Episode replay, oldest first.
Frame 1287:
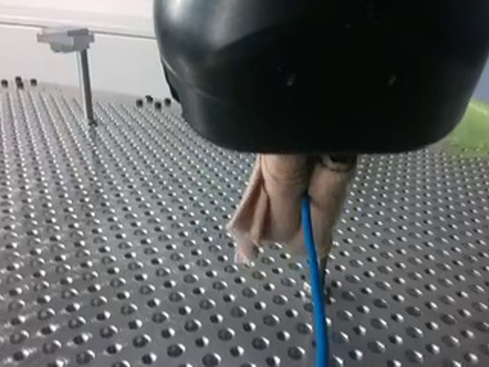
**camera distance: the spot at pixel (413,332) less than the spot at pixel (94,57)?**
Yes.

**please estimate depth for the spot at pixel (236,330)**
Approx. 0.259 m.

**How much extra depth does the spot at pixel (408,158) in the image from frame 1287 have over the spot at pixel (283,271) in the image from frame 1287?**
Approx. 0.225 m.

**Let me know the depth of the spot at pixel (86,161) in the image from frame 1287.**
Approx. 0.484 m.

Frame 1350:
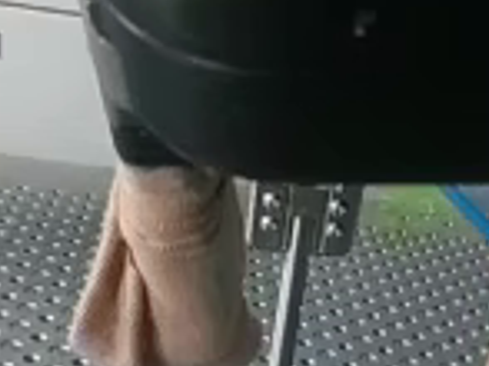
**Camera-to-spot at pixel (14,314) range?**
Approx. 0.468 m.

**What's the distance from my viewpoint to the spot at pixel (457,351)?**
Approx. 0.491 m.

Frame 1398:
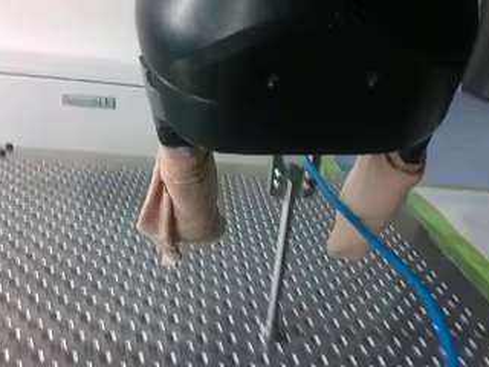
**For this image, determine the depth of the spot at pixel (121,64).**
Approx. 1.245 m.

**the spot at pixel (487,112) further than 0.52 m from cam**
Yes.

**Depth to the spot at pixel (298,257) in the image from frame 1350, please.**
Approx. 0.299 m.

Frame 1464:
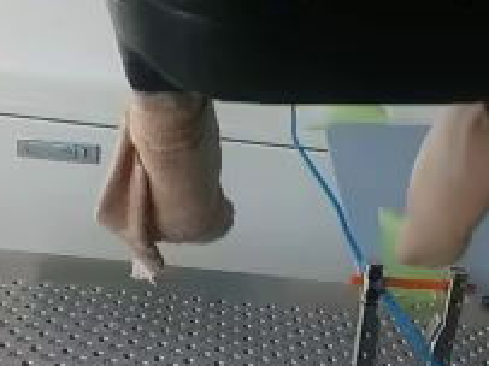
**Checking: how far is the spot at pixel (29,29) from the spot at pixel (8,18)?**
Approx. 0.040 m.

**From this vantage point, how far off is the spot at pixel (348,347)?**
Approx. 0.543 m.

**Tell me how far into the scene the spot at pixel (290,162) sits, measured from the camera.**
Approx. 1.062 m.

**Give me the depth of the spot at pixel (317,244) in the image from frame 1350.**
Approx. 0.299 m.

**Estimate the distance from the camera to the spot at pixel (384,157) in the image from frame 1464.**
Approx. 0.998 m.

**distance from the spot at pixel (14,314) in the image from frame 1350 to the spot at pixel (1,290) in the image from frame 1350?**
Approx. 0.026 m.

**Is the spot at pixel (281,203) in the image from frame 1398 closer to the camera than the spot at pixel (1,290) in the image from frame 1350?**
No.

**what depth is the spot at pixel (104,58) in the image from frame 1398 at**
Approx. 1.284 m.

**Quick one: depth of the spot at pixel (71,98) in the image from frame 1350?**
Approx. 1.129 m.

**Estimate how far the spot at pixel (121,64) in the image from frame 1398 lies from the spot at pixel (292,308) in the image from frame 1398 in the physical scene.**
Approx. 1.039 m.

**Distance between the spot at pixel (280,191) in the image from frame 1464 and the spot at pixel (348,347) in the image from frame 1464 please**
Approx. 0.535 m.

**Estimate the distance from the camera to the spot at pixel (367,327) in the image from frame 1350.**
Approx. 0.504 m.

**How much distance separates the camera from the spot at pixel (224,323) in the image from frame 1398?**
Approx. 0.334 m.

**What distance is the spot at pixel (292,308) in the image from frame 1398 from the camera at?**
Approx. 0.361 m.

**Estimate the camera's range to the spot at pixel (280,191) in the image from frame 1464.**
Approx. 1.066 m.

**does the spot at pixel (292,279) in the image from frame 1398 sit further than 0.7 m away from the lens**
No.

